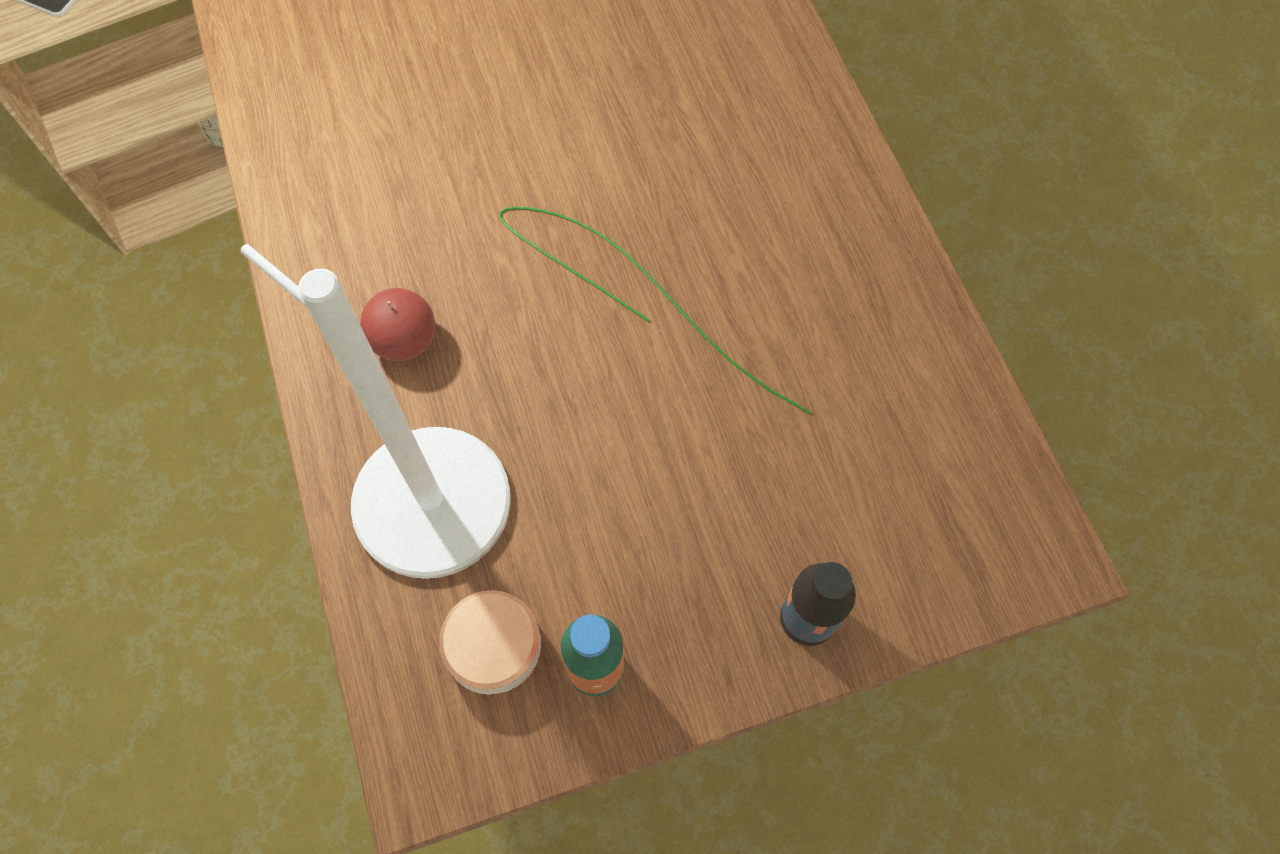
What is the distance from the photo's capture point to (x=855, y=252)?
1.084m

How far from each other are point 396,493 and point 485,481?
3.25 inches

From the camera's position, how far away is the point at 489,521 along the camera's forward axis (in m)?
0.948

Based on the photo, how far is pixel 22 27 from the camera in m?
1.468

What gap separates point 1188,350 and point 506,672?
145.3cm

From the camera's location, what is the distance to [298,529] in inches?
65.21

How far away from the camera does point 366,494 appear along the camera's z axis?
3.140ft

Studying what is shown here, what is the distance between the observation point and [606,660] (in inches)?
31.72

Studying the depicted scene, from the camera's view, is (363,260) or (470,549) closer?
(470,549)

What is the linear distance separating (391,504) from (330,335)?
33.3 centimetres

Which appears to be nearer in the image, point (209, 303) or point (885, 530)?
point (885, 530)

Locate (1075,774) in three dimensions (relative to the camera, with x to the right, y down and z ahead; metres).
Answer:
(0.637, 0.508, 1.514)

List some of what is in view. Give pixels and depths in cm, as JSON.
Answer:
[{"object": "can", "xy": [490, 642], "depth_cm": 88.2}]

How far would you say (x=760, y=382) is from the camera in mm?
1019

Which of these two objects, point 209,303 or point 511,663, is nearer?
point 511,663

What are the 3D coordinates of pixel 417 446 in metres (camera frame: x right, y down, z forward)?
(-0.181, 0.016, 0.844)

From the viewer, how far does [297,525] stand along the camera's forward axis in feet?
5.443

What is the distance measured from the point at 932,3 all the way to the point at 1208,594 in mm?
1269
